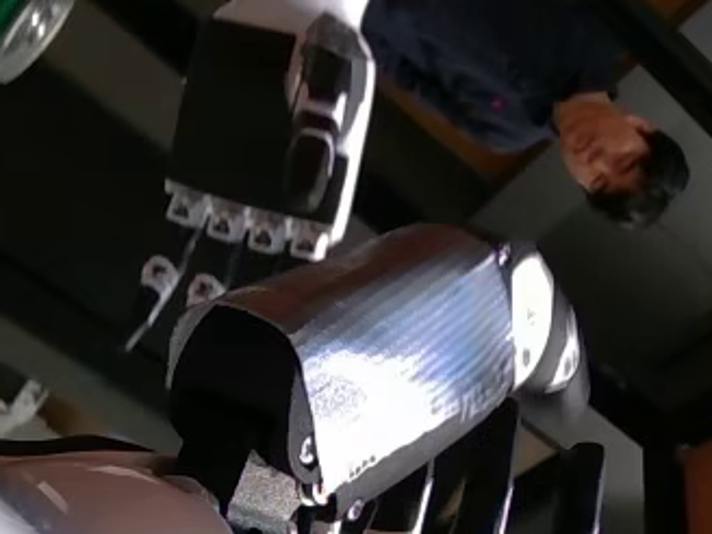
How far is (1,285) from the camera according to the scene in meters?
2.82

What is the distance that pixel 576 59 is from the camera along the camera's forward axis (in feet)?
5.32

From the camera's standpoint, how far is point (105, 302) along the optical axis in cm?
290.1

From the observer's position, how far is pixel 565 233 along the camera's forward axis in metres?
2.49

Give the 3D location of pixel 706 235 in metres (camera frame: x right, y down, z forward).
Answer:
(0.996, -0.090, 2.373)

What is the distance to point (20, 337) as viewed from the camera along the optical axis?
9.193 feet

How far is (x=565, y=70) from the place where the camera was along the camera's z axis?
163.5 cm

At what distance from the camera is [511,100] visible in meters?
1.71

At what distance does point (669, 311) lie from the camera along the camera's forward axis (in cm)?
253.0

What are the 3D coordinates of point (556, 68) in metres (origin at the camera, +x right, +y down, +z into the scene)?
(0.382, -0.374, 1.633)

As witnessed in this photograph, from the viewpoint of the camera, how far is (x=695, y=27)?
2157 millimetres
